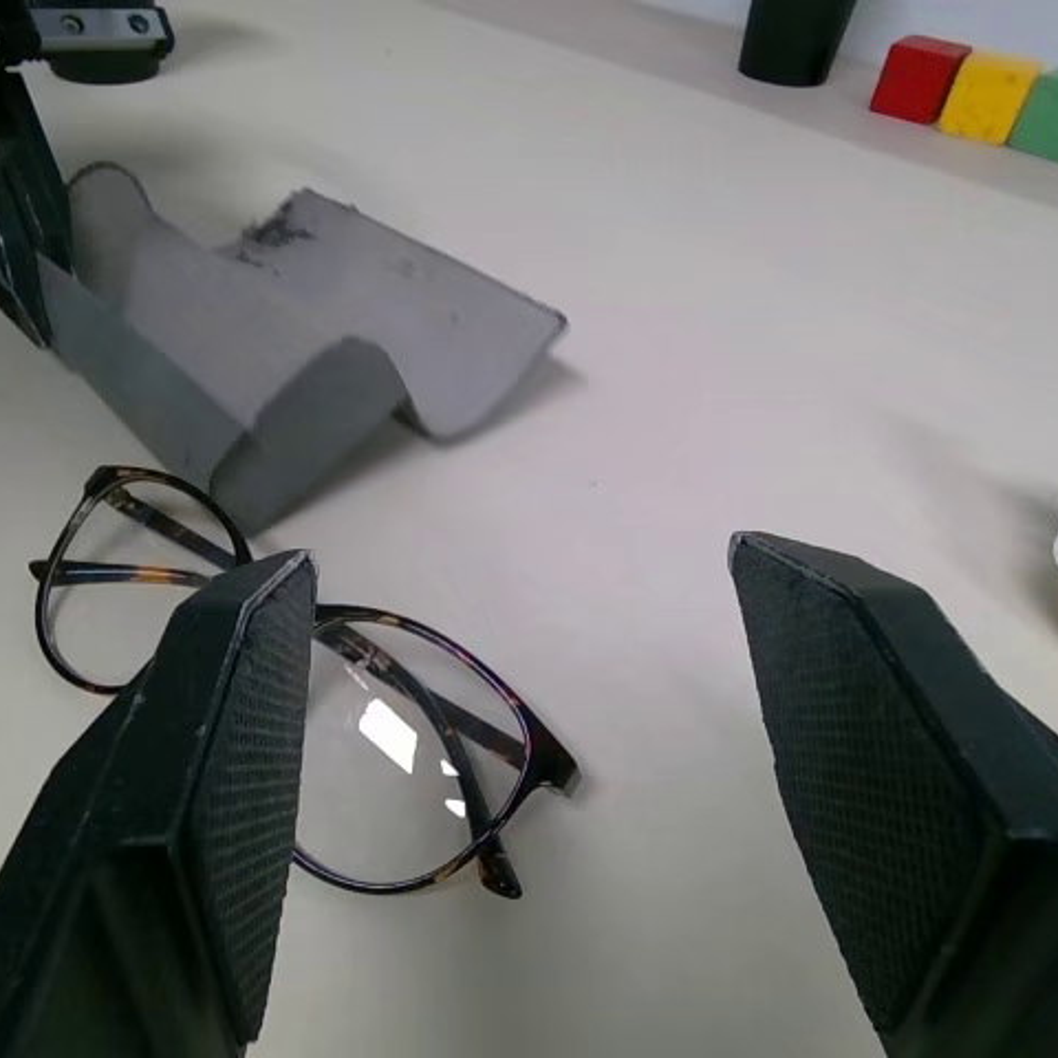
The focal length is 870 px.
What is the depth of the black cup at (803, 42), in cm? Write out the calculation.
Actual span ≈ 6.0 cm
Edges: (743, 42), (838, 42)
Apparent span = 838 - 743 = 95 px
Depth = focal length · actual span / apparent span = 870 · 6.0 / 95 = 54.9 cm
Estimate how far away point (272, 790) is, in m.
0.079
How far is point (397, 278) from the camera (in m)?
0.300
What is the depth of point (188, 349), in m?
0.227
